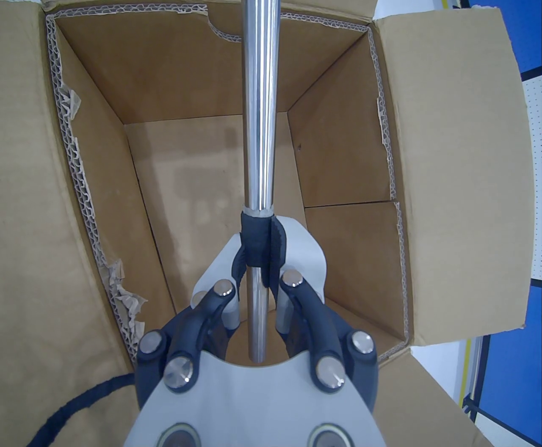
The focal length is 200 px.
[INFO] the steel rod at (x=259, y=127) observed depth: 8.9 centimetres
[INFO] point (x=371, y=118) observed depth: 17.4 centimetres
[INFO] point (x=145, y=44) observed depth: 12.6 centimetres
